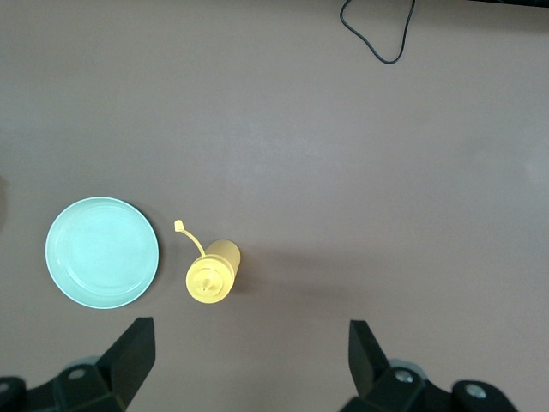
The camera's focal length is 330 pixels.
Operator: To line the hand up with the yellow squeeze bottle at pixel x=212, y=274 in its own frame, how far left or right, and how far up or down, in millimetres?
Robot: 71 to the left and 59 down
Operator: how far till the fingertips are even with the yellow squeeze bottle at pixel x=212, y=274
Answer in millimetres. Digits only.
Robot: 266
